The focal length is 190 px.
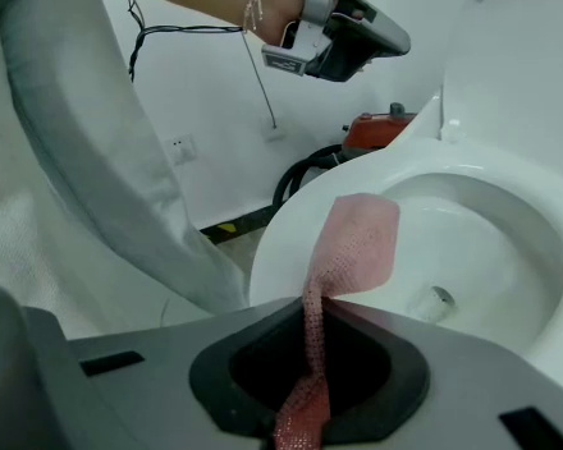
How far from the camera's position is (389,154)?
246 mm

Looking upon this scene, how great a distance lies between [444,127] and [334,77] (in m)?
0.245

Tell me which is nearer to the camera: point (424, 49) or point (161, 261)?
point (161, 261)

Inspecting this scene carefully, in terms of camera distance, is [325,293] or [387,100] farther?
[387,100]

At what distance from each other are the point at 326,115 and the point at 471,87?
551mm

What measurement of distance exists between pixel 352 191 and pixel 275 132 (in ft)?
1.866

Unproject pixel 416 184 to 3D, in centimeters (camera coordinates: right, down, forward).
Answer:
(19.9, -5.7, 24.0)

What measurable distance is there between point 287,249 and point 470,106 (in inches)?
16.07

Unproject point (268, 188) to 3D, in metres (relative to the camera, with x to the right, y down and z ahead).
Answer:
(-0.057, -0.148, 0.786)

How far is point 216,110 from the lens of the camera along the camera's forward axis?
569mm

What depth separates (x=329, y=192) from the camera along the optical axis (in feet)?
0.654

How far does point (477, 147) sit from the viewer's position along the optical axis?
8.18 inches

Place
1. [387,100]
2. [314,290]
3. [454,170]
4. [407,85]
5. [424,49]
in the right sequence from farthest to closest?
[387,100] > [407,85] > [424,49] > [454,170] > [314,290]

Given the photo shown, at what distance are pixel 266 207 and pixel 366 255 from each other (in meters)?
0.720

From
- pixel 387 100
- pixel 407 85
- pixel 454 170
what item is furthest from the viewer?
pixel 387 100

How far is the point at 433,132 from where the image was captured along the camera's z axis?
0.272 metres

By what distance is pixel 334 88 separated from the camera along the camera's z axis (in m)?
0.628

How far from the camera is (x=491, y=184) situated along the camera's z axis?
0.588 feet

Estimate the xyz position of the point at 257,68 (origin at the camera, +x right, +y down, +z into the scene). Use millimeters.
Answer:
(-96, -506, 524)

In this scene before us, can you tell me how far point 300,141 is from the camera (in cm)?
71.3

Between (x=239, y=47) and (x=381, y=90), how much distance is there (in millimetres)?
628

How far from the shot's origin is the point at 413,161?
224 millimetres

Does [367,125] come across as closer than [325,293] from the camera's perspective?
No
